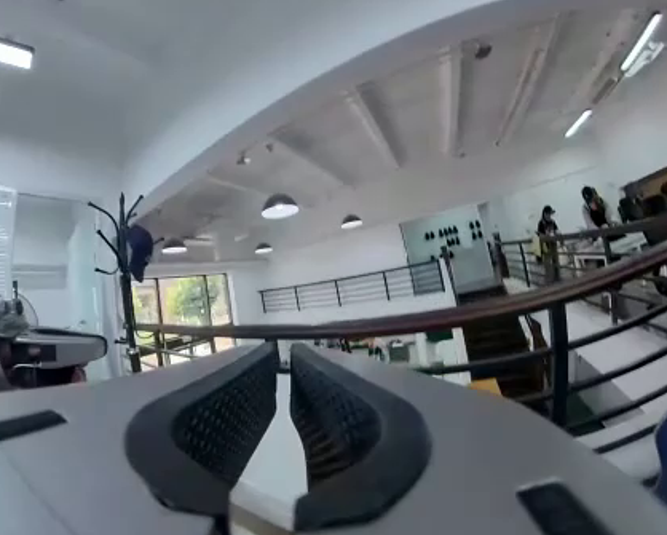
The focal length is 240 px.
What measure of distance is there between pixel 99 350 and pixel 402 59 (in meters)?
1.43

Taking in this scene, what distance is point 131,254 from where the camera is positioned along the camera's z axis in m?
0.85

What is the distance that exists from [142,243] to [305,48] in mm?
1293

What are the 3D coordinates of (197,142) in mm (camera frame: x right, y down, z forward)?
(-914, -843, 1332)

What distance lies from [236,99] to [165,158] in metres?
0.88

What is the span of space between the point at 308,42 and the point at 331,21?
166mm

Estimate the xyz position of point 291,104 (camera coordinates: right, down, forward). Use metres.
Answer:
(-0.199, -0.862, 1.092)

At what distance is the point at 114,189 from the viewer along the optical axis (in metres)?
1.96

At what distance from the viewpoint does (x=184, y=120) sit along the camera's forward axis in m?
1.40

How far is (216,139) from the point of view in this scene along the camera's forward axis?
1242 millimetres

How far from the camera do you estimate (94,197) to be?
1.77 meters

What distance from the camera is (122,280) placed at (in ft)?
2.86

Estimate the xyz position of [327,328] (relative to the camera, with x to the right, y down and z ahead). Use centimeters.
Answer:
(-2.1, 26.8, 107.4)

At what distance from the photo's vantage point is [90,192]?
172.6 cm

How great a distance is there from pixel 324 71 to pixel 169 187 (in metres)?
1.54

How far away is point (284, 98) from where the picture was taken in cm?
103.5

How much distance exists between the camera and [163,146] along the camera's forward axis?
1.53m

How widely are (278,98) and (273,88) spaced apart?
9.0cm
